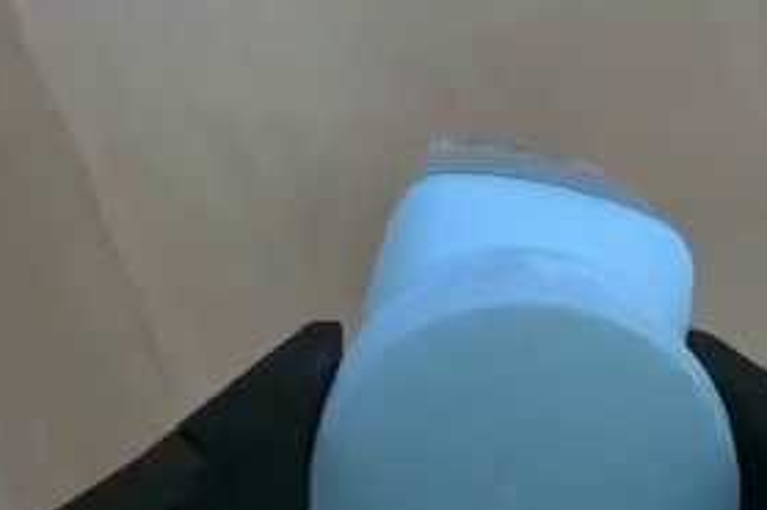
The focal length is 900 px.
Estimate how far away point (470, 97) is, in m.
0.173
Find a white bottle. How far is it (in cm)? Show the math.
Location: (522, 461)
Edges: (344, 369), (739, 501)
Size in the image = √((739 - 344)² + (501 - 369)²) = 416 px
Real size ≈ 3.7 cm
Distance from the camera = focal length × real size / size in the image = 900 × 3.7 / 416 = 8.0 cm
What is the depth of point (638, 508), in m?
0.077
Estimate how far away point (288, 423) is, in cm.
7.8
